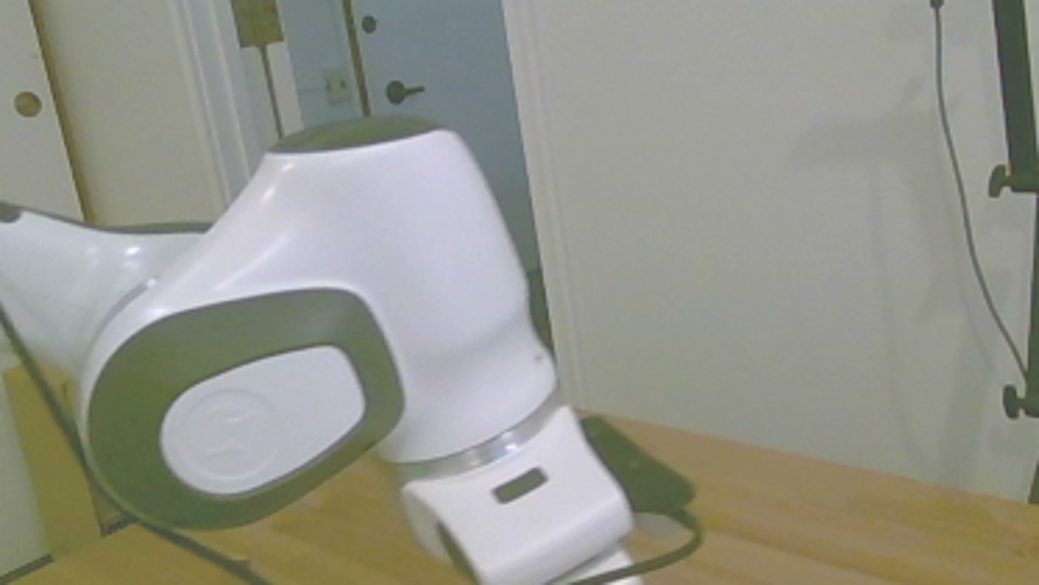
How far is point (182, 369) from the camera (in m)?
0.375
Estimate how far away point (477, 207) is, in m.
0.428
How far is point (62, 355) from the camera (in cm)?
47.4
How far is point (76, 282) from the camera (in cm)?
47.0
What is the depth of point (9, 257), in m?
0.454
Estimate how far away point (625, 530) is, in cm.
42.1
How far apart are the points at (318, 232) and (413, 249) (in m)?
0.035
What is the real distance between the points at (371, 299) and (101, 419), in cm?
10.1
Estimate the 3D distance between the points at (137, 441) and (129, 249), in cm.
13.4
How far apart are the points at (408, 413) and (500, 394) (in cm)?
4.1
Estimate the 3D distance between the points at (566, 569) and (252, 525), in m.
0.118
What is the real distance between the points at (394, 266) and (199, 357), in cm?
7.6
